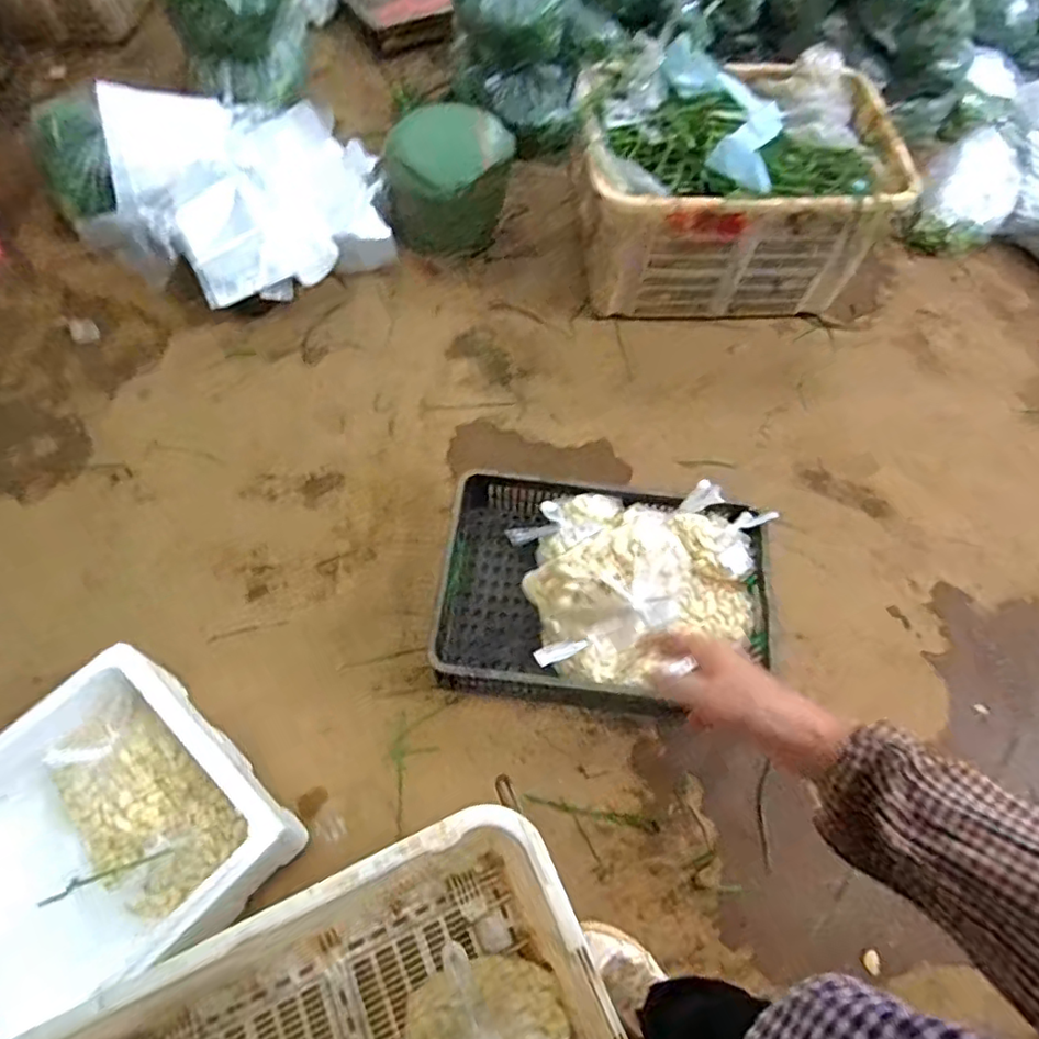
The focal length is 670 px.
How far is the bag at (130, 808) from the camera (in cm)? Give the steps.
Edge pixels: (142, 699), (143, 920)
True size ≈ 36.4 cm
Size in pixels = √((143 − 142)² + (920 − 699)²) = 221 px
Distance from the camera = focal length × true size ÷ size in pixels = 670 × 36.4 ÷ 221 = 110.4 cm
